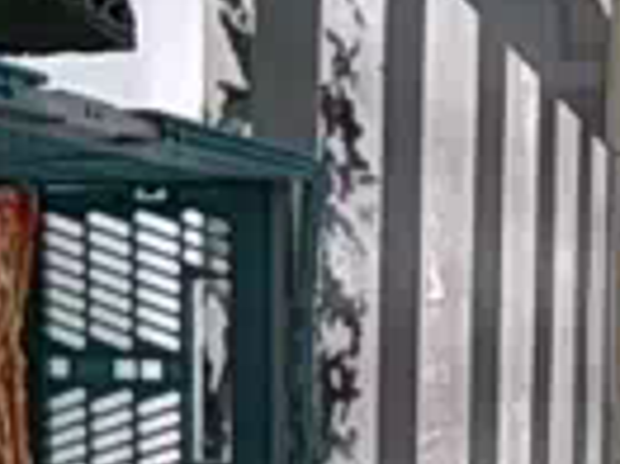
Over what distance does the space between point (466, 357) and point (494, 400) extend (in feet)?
1.399

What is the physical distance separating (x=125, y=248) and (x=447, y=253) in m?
2.999

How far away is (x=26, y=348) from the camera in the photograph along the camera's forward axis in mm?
552

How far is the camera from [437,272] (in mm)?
3371

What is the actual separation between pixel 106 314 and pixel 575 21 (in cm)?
516.7

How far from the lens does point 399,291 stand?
3.081 m

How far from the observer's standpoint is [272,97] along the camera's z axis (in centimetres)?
240.1

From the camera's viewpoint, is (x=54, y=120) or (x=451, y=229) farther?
(x=451, y=229)

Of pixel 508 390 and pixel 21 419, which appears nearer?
pixel 21 419

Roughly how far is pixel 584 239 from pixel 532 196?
3.927 ft

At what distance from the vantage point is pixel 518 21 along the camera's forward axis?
435.5 centimetres

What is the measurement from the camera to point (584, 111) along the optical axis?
5.615m

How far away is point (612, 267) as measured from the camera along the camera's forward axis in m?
6.461

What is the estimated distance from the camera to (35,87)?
0.338 metres

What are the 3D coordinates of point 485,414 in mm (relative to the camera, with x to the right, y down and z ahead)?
(674, 700, 3880)

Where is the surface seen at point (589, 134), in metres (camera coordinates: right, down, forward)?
(1.572, -0.555, 5.706)

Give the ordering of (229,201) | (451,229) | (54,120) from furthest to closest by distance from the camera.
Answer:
(451,229)
(229,201)
(54,120)

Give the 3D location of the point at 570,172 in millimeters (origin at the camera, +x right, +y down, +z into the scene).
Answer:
(1353, -315, 5268)

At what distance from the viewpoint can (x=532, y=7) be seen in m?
4.582

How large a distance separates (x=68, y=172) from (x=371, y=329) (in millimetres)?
2427

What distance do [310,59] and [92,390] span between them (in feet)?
6.933

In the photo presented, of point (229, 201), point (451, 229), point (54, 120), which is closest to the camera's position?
point (54, 120)

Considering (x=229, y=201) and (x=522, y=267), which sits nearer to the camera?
(x=229, y=201)
